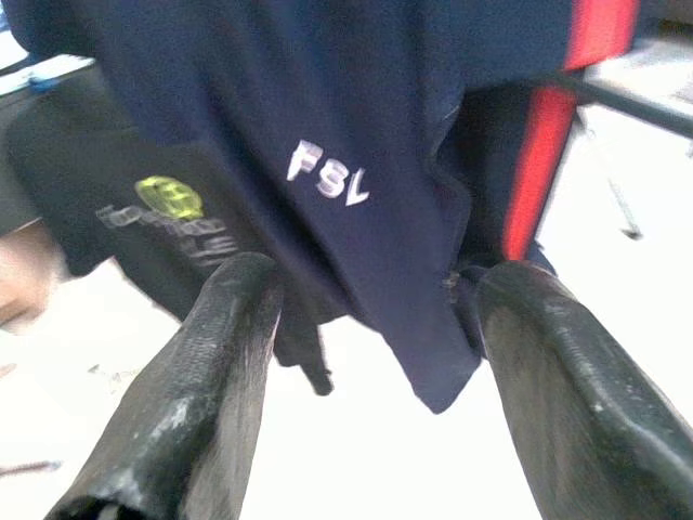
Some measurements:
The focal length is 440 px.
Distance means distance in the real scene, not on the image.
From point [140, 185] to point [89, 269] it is 235 mm.
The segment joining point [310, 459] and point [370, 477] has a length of 123 mm.
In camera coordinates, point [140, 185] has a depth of 515 mm.
